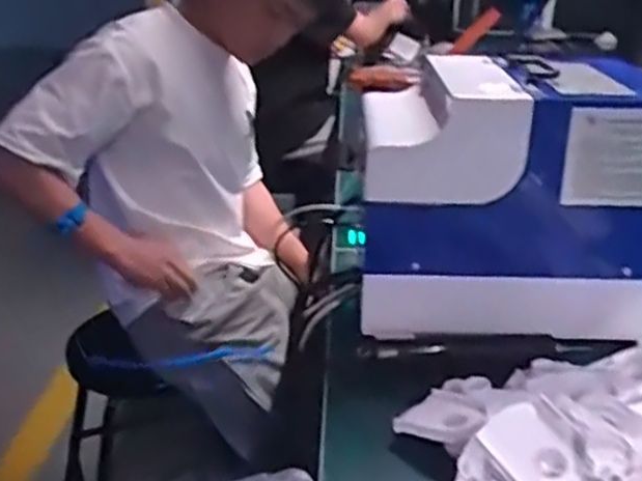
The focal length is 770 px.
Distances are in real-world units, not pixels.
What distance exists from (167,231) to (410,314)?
19.00 inches

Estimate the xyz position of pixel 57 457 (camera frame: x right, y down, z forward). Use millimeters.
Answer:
(-563, 465, 1651)

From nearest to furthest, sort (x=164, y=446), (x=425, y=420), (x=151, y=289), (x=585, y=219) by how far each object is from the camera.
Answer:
1. (x=425, y=420)
2. (x=585, y=219)
3. (x=151, y=289)
4. (x=164, y=446)

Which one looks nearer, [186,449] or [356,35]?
[186,449]

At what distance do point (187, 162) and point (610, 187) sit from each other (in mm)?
605

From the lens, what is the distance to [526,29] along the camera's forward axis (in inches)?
105.28

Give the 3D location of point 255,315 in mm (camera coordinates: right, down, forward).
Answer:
(-107, 123, 1252)

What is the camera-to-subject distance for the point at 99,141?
1061mm

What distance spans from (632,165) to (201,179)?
637 millimetres

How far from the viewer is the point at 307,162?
6.301 feet

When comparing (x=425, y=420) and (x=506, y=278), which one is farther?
(x=506, y=278)

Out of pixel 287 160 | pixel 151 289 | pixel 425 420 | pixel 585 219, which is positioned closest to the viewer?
pixel 425 420

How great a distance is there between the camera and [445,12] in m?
2.629

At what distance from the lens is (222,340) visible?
48.30 inches

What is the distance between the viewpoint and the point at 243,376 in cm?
123.2

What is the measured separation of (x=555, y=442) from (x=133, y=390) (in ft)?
2.657

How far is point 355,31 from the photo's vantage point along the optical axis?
1964 millimetres

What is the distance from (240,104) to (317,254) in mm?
270

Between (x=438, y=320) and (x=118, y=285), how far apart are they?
0.562m

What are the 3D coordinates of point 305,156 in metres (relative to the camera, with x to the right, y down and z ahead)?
(-0.038, -0.209, 1.898)

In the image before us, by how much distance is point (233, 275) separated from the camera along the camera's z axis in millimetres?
1205

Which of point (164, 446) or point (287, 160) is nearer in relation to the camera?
point (164, 446)

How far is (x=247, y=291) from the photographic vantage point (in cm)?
122.6
